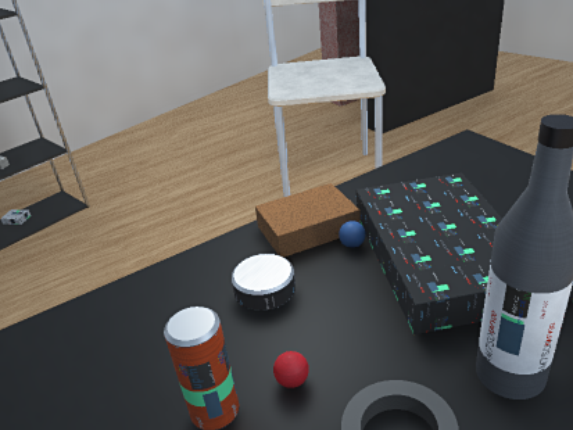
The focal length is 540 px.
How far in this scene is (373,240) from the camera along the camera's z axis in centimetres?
79.1

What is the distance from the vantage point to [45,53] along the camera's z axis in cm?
265.7

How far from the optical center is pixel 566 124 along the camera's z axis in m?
0.426

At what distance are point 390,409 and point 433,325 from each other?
129 millimetres

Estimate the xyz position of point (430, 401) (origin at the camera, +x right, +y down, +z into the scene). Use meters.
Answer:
(0.148, 0.191, 0.545)

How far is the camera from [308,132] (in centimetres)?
283.5

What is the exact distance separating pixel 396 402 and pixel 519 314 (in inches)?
6.33

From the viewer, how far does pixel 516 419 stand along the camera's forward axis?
21.37 inches

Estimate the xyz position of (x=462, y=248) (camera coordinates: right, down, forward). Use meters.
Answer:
(0.233, 0.045, 0.706)

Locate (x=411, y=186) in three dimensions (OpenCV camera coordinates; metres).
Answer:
(0.197, -0.045, 0.851)

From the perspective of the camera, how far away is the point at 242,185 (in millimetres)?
2434

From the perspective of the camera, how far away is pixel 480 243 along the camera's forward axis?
712 millimetres

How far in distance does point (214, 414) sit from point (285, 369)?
0.284ft

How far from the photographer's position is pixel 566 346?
0.615 metres

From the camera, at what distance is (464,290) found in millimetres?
639

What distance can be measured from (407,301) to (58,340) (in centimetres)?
44.8
